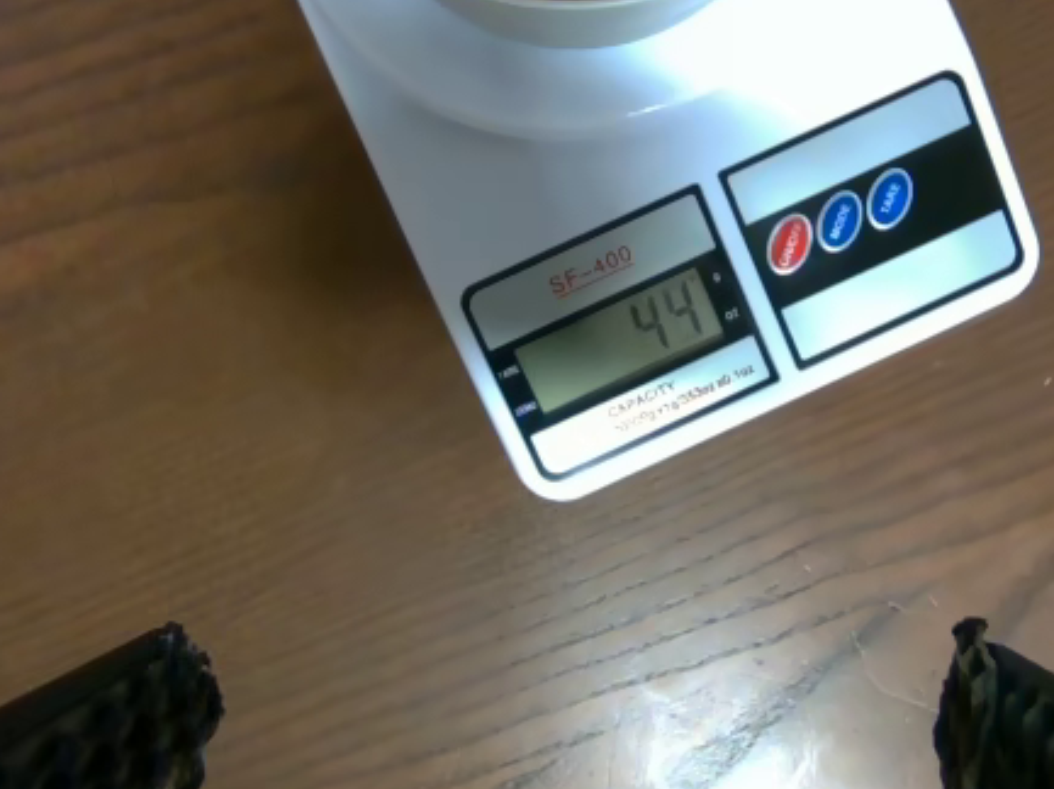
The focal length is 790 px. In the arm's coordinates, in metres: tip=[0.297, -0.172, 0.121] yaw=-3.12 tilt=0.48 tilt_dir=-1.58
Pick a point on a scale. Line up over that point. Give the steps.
Scale: pixel (709, 203)
Where the gripper would land: (572, 537)
Offset right in the image ≈ 0.034 m
Offset up in the image ≈ 0.088 m
Image right, in the arm's axes = (cos(yaw), sin(yaw)) = (cos(-3.12), sin(-3.12)) = (-1.000, -0.022)
Image up, in the arm's axes = (-sin(yaw), cos(yaw)) = (0.022, -1.000)
Move = offset right × image right + offset up × image up = 0.034 × (-1.000, -0.022) + 0.088 × (0.022, -1.000) = (-0.032, -0.089) m
Target = tip + move = (0.297, -0.172) + (-0.032, -0.089) = (0.265, -0.261) m
Distance to move = √((-0.032)² + (-0.089)²) = 0.095 m
Lined up to begin with (within 0.02 m)? 0.095 ≥ 0.02, so no
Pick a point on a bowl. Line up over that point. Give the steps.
Bowl: pixel (607, 20)
Where the gripper would land: (572, 537)
Offset right in the image ≈ 0.005 m
Offset up in the image ≈ 0.109 m
Image right, in the arm's axes = (cos(yaw), sin(yaw)) = (cos(-3.12), sin(-3.12)) = (-1.000, -0.022)
Image up, in the arm's axes = (-sin(yaw), cos(yaw)) = (0.022, -1.000)
Move = offset right × image right + offset up × image up = 0.005 × (-1.000, -0.022) + 0.109 × (0.022, -1.000) = (-0.003, -0.109) m
Target = tip + move = (0.297, -0.172) + (-0.003, -0.109) = (0.294, -0.281) m
Distance to move = √((-0.003)² + (-0.109)²) = 0.109 m
Lined up to begin with (within 0.02 m)? 0.109 ≥ 0.02, so no
